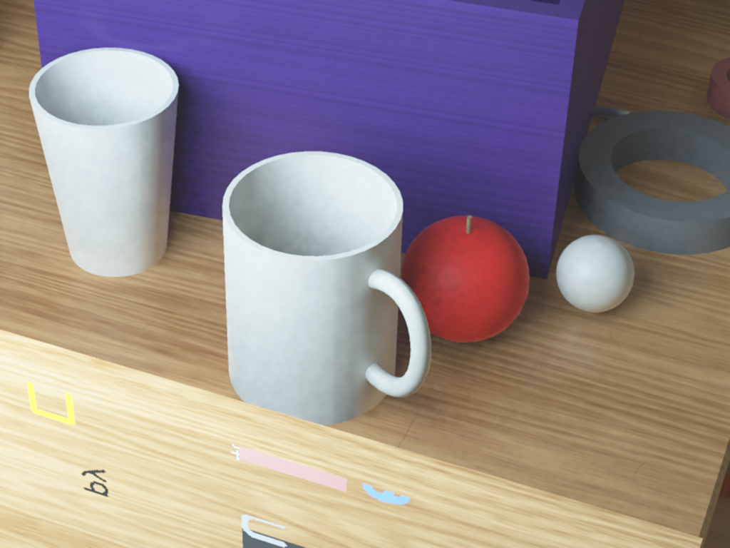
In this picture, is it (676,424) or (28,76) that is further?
(28,76)

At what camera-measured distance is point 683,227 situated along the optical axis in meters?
0.95

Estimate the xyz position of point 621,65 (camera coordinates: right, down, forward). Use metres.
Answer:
(0.174, -0.141, 1.122)

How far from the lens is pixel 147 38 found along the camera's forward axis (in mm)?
911

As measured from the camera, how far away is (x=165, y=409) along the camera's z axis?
1.878 feet

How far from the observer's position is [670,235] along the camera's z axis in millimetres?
956

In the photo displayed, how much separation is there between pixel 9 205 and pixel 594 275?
0.35 m

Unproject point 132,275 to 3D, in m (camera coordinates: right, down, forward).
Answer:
(-0.132, 0.001, 0.938)

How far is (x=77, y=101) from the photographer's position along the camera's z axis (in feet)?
3.04

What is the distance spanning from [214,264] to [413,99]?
6.04 inches

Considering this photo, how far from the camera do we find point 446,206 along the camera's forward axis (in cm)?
93.0

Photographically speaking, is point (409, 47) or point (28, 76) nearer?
point (409, 47)

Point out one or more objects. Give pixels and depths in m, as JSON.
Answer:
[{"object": "ball", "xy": [595, 273], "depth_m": 0.894}]

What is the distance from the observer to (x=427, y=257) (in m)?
0.87

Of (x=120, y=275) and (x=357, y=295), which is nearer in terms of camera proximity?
(x=357, y=295)

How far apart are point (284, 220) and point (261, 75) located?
9.1 cm

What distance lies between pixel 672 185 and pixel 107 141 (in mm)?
358

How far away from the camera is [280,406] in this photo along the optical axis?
2.765 ft
